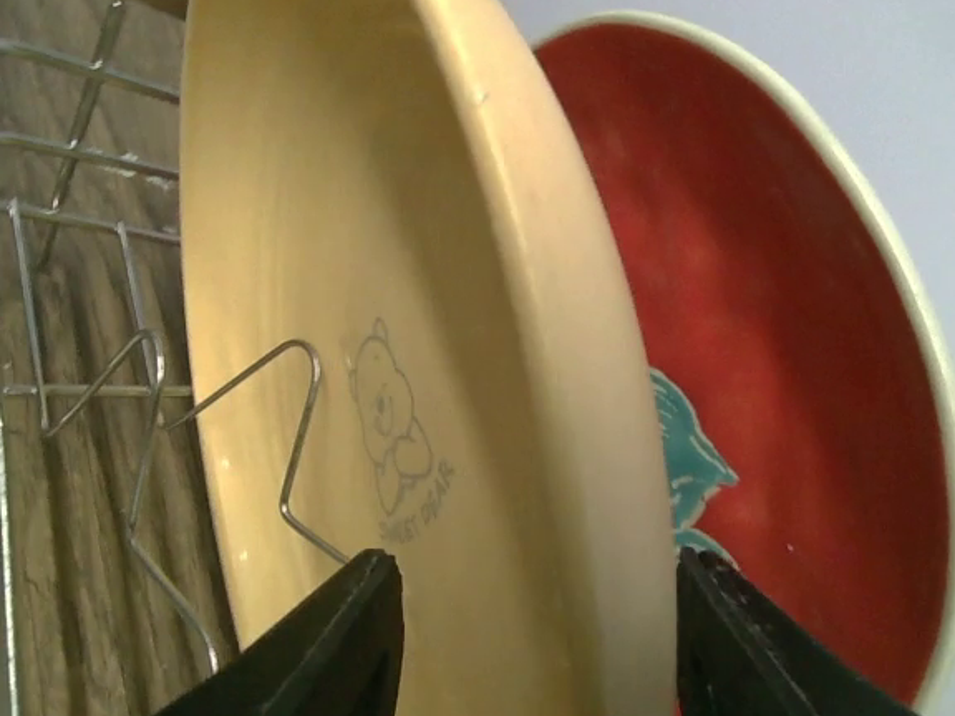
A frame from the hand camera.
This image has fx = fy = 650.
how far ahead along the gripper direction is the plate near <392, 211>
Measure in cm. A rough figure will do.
About 7 centimetres
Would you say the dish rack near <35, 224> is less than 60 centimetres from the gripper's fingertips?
Yep
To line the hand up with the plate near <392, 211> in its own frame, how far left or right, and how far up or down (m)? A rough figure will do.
Left 0.03 metres; up 0.04 metres
